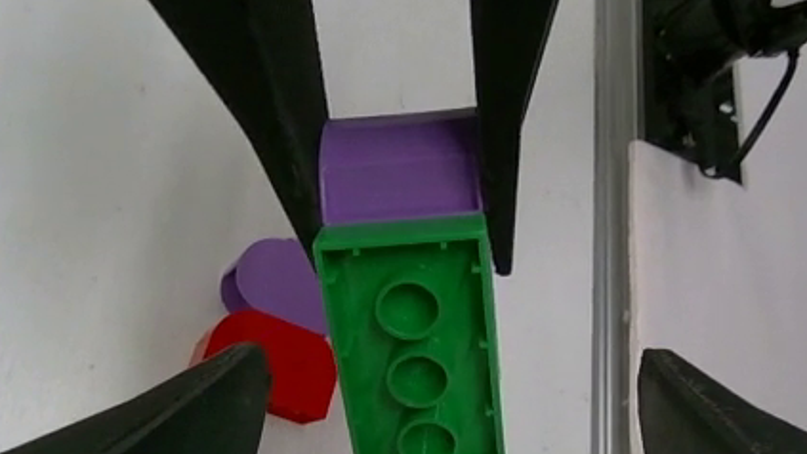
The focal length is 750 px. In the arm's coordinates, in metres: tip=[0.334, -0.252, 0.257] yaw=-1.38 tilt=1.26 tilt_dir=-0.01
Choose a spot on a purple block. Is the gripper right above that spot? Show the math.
Purple block: at (390, 168)
Spot straight below the gripper: (448, 364)
Error right in the image ≈ -0.018 m
Error up in the image ≈ 0.035 m
Image right, in the arm's axes = (cos(yaw), sin(yaw)) = (cos(-1.38), sin(-1.38)) = (0.190, -0.982)
Image up, in the arm's axes = (-sin(yaw), cos(yaw)) = (0.982, 0.190)
Move = error right × image right + error up × image up = -0.018 × (0.190, -0.982) + 0.035 × (0.982, 0.190) = (0.031, 0.024) m
Target = tip + move = (0.334, -0.252) + (0.031, 0.024) = (0.365, -0.228) m
Length of the move = √(0.031² + 0.024²) = 0.039 m
Lined up (within 0.02 m)? 0.039 ≥ 0.02, so no
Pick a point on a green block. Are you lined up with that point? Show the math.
Green block: at (407, 290)
Spot straight below the gripper: (448, 364)
Error right in the image ≈ -0.011 m
Error up in the image ≈ 0.012 m
Image right, in the arm's axes = (cos(yaw), sin(yaw)) = (cos(-1.38), sin(-1.38)) = (0.190, -0.982)
Image up, in the arm's axes = (-sin(yaw), cos(yaw)) = (0.982, 0.190)
Move = error right × image right + error up × image up = -0.011 × (0.190, -0.982) + 0.012 × (0.982, 0.190) = (0.010, 0.013) m
Target = tip + move = (0.334, -0.252) + (0.010, 0.013) = (0.344, -0.239) m
Length of the move = √(0.010² + 0.013²) = 0.016 m
Lined up (within 0.02 m)? 0.016 < 0.02, so yes
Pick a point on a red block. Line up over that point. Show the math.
Red block: at (302, 357)
Spot straight below the gripper: (448, 364)
Error right in the image ≈ 0.041 m, ignoring height (the point only appears left of the landing spot because of the viewpoint)
Error up in the image ≈ 0.046 m
Image right, in the arm's axes = (cos(yaw), sin(yaw)) = (cos(-1.38), sin(-1.38)) = (0.190, -0.982)
Image up, in the arm's axes = (-sin(yaw), cos(yaw)) = (0.982, 0.190)
Move = error right × image right + error up × image up = 0.041 × (0.190, -0.982) + 0.046 × (0.982, 0.190) = (0.053, -0.032) m
Target = tip + move = (0.334, -0.252) + (0.053, -0.032) = (0.387, -0.284) m
Length of the move = √(0.053² + (-0.032)²) = 0.062 m
Already lined up (within 0.02 m)? 0.062 ≥ 0.02, so no
